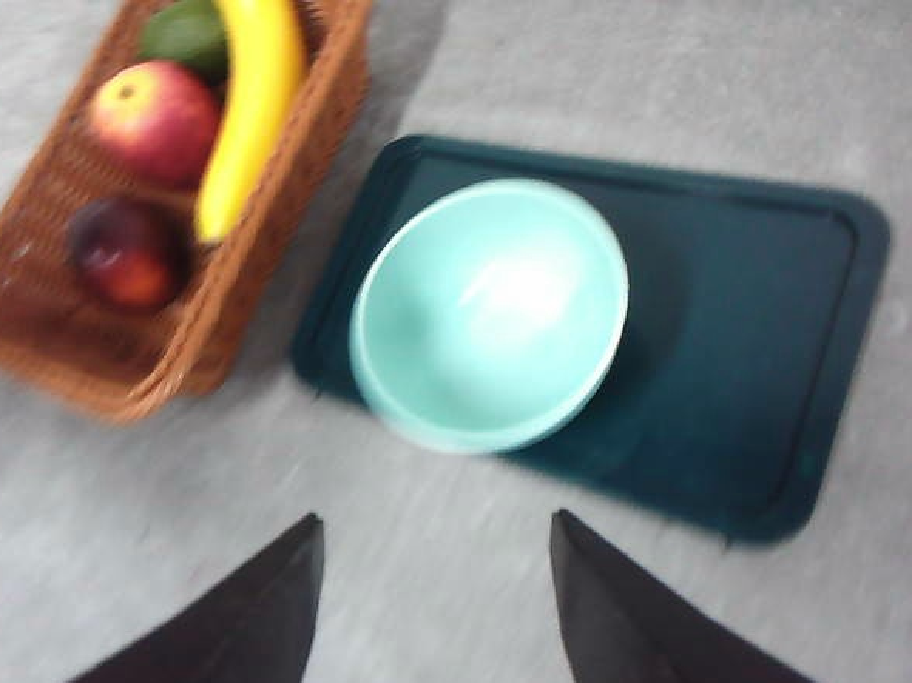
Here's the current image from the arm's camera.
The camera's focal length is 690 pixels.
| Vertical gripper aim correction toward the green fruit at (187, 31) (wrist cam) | up |
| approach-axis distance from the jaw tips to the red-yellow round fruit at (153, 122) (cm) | 33 |
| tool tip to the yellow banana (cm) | 34 |
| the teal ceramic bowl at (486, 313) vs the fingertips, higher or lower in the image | higher |
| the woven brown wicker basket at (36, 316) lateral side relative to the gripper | left |
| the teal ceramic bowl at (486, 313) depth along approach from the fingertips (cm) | 24 |
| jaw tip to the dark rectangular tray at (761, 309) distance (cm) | 25 |
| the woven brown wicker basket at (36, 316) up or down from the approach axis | down |
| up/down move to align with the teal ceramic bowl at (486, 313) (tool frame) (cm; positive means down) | 3 |
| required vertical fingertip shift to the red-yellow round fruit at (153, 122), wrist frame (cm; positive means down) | -6 |
